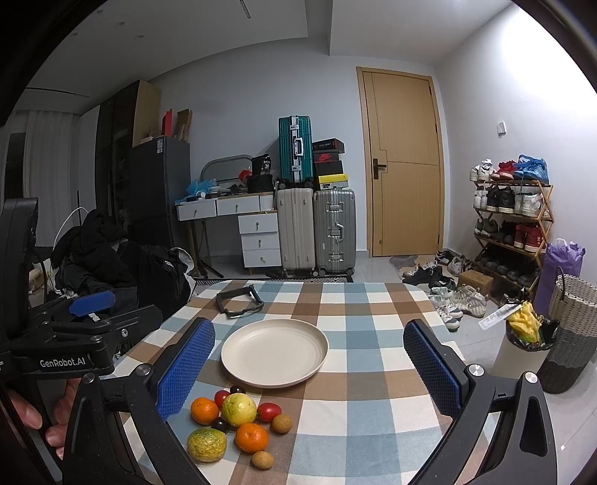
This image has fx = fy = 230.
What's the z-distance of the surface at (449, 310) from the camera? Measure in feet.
3.8

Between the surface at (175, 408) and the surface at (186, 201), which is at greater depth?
surface at (186, 201)

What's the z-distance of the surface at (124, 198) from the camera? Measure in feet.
6.5

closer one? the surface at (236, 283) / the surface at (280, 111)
surface at (236, 283)

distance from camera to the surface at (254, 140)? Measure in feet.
7.2

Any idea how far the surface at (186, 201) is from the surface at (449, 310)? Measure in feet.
7.6

